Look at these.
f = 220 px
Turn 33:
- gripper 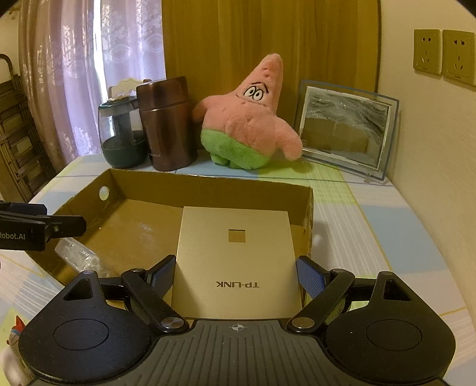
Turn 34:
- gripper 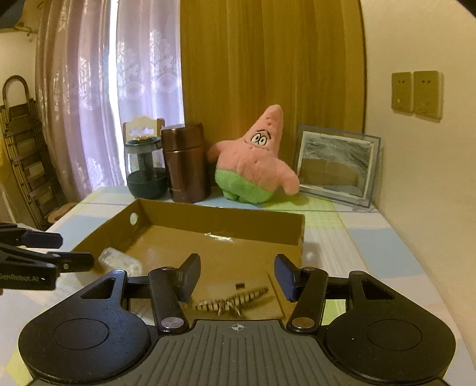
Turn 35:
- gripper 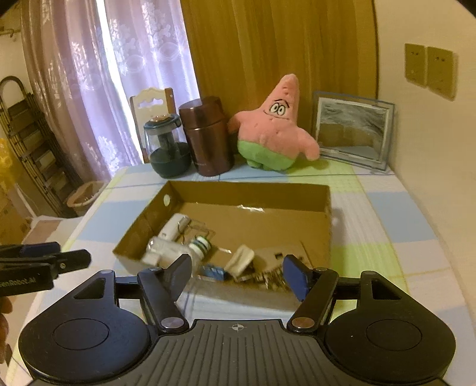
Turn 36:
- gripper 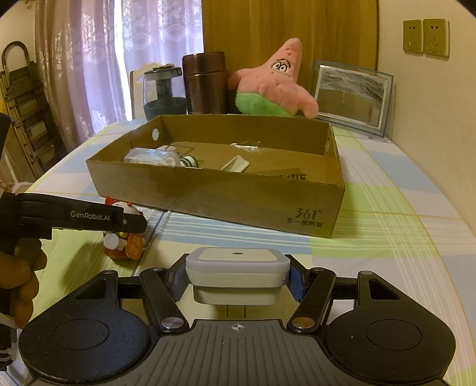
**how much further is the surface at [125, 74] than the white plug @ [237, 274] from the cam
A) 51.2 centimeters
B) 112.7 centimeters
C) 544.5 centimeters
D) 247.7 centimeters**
B) 112.7 centimeters

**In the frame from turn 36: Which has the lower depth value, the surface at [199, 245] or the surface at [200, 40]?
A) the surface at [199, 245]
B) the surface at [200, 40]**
A) the surface at [199, 245]

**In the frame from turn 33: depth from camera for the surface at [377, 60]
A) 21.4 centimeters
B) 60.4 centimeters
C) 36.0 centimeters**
C) 36.0 centimeters

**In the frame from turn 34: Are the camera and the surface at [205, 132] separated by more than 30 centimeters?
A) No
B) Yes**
B) Yes

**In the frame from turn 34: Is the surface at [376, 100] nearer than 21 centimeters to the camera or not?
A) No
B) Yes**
A) No

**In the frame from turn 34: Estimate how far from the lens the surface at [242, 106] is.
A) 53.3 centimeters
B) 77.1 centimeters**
A) 53.3 centimeters

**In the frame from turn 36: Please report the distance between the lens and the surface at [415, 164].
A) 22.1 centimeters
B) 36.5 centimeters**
B) 36.5 centimeters

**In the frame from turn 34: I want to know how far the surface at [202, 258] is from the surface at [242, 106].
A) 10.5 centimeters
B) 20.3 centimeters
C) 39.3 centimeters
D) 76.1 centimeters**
C) 39.3 centimeters

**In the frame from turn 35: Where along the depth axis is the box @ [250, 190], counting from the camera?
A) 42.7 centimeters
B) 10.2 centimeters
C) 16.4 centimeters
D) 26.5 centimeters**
A) 42.7 centimeters

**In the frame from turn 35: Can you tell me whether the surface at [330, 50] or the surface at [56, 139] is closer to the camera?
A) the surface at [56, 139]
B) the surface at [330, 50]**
B) the surface at [330, 50]

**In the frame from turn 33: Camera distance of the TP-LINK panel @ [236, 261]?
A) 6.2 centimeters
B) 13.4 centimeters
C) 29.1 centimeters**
B) 13.4 centimeters

